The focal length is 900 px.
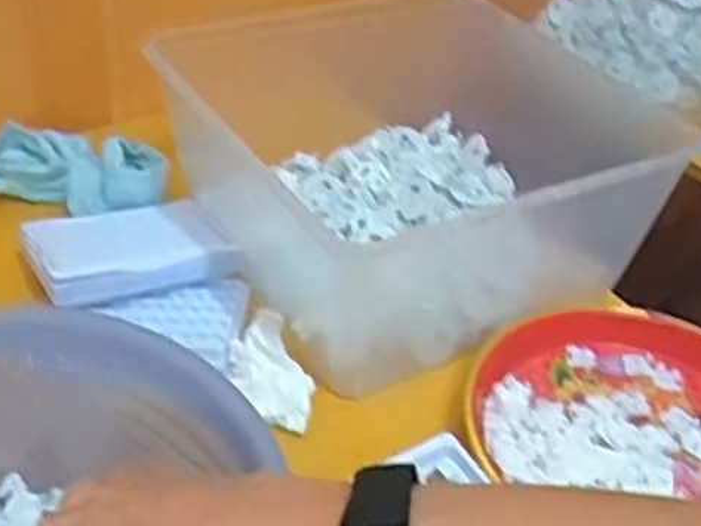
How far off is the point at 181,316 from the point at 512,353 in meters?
0.226

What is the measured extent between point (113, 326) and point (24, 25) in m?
0.391

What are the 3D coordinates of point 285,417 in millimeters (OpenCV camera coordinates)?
(-40, 95, 560)

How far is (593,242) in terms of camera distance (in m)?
0.675

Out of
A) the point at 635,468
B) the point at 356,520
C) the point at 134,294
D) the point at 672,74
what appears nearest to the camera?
the point at 356,520

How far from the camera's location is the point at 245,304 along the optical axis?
0.629 m

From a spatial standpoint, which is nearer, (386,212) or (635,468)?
(635,468)

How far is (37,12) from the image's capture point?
2.439 feet

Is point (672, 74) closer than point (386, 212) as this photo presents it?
No

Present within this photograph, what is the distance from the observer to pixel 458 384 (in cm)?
58.0

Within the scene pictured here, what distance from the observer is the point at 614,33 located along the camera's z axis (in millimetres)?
952

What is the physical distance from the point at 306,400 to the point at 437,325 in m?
0.105

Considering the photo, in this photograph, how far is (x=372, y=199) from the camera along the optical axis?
2.273 ft

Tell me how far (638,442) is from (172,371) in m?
0.299

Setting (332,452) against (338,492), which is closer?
(338,492)

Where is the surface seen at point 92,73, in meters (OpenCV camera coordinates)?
(-0.220, -0.162, 0.783)

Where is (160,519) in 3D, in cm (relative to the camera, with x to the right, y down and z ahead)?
(-7.3, 9.9, 35.1)

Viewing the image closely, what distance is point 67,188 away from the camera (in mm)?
704

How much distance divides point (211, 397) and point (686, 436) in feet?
1.051

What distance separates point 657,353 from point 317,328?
0.241 meters

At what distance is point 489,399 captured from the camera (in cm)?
58.1

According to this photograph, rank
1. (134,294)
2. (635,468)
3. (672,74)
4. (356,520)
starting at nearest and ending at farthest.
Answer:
(356,520), (635,468), (134,294), (672,74)

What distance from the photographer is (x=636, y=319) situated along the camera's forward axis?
0.638 metres
